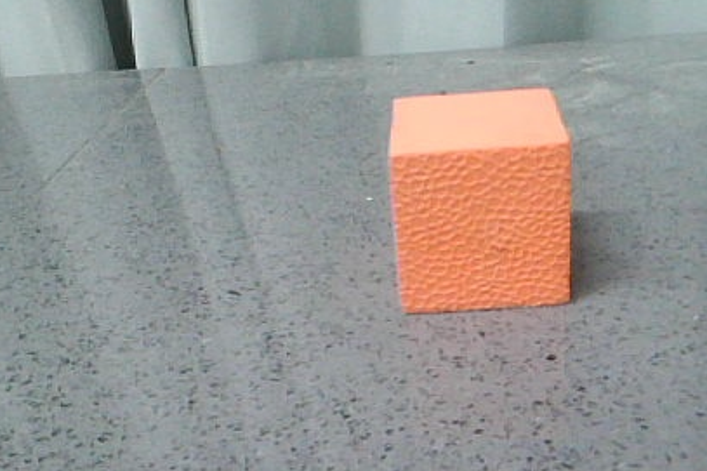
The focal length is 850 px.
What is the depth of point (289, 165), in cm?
44.3
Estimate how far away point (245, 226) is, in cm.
37.7
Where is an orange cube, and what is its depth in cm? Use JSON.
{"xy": [483, 199], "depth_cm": 28.0}
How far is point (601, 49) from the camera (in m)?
0.600
